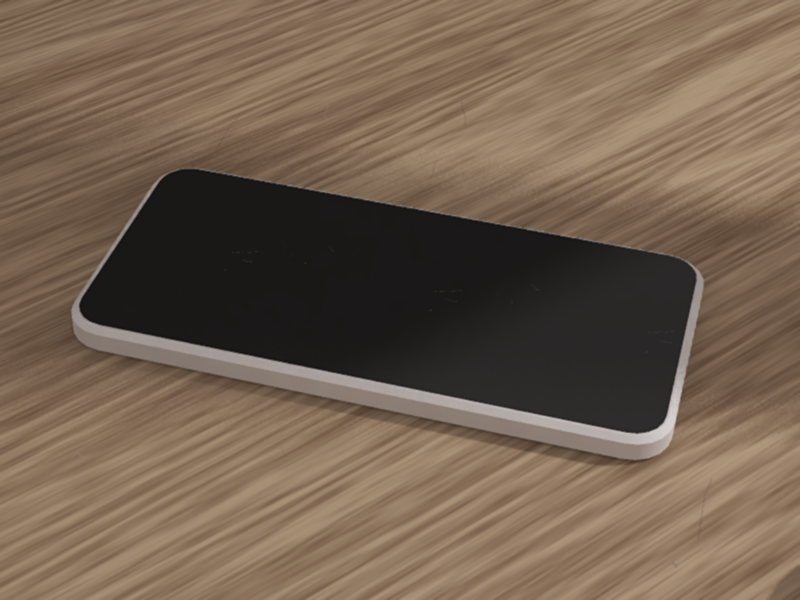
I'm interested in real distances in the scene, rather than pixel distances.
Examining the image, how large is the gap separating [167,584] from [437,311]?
0.102 m

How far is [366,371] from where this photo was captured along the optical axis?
1.315 ft

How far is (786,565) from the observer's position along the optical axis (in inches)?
14.47

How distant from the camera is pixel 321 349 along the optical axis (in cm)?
40.6

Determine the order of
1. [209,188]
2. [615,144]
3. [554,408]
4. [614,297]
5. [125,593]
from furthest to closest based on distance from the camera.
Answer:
[615,144] → [209,188] → [614,297] → [554,408] → [125,593]

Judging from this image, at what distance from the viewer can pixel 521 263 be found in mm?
434

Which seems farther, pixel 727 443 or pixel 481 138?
pixel 481 138

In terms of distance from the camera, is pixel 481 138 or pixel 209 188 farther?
pixel 481 138

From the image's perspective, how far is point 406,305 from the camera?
42.0cm

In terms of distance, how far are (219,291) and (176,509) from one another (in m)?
0.068

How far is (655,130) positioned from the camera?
1.636 ft

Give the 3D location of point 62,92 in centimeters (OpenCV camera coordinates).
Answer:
(-10.2, -6.3, 50.7)

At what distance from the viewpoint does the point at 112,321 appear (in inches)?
16.24

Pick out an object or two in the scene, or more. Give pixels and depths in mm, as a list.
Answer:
- phone [400,310]: 419 mm

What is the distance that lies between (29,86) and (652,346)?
215 millimetres

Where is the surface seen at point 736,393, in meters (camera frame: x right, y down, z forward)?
(0.083, 0.023, 0.410)

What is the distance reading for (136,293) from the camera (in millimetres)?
421

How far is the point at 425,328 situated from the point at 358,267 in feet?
0.096
